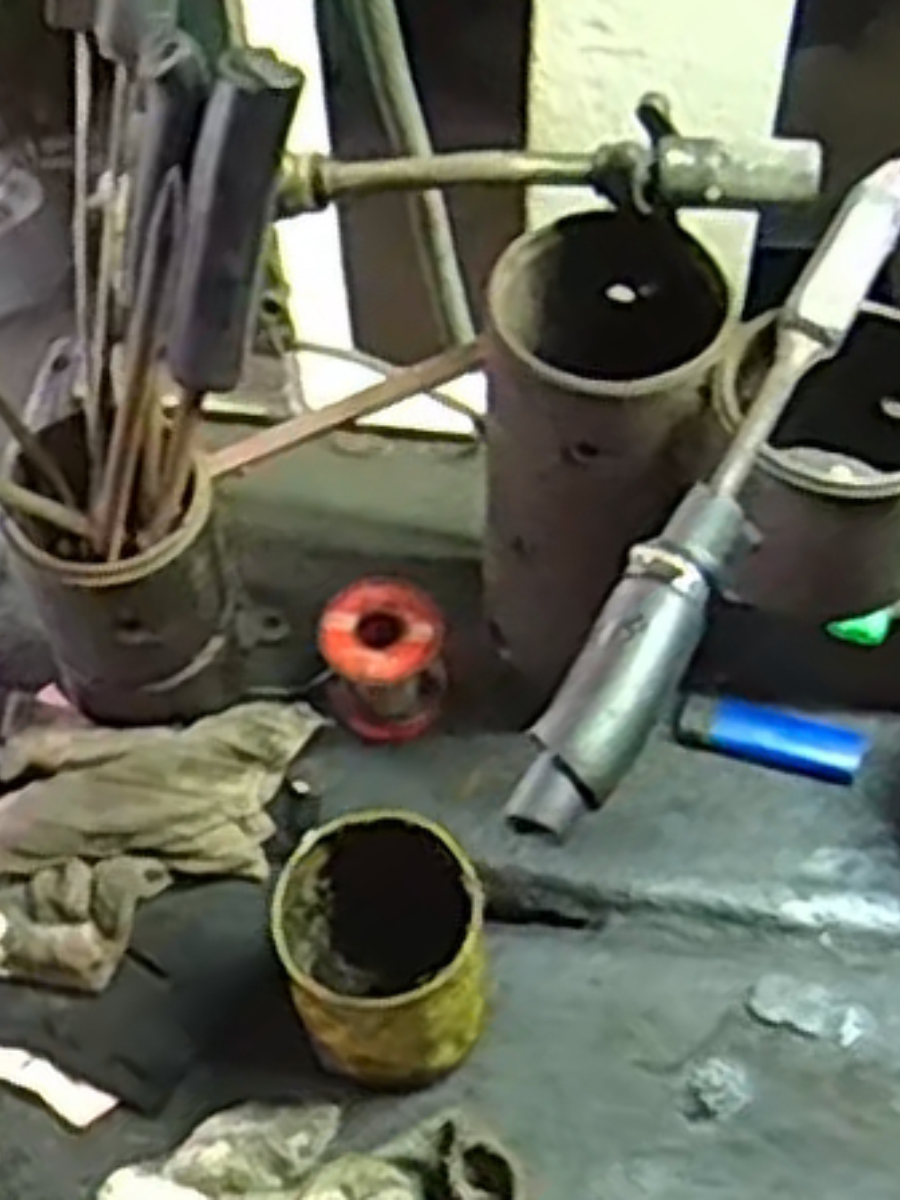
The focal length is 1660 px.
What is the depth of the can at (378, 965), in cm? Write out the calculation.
Opposite edges: (384, 809), (384, 1088)
Real size parallel to the image plane ~ 10.8 cm
Size in the image = 1088 - 809 = 279 px
Distance from the camera = focal length * real size / size in the image = 1660 * 10.8 / 279 = 64.3 cm
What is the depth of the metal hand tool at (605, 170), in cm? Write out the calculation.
Opposite edges: (280, 163), (821, 152)
Real size parallel to the image plane ~ 19.9 cm
Size in the image = sqrt((821 - 280)**2 + (163 - 152)**2) = 541 px
Distance from the camera = focal length * real size / size in the image = 1660 * 19.9 / 541 = 61.1 cm
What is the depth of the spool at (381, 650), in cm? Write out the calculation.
Opposite edges: (381, 577), (381, 743)
Real size parallel to the image plane ~ 7.5 cm
Size in the image = 743 - 577 = 166 px
Distance from the camera = focal length * real size / size in the image = 1660 * 7.5 / 166 = 75.0 cm
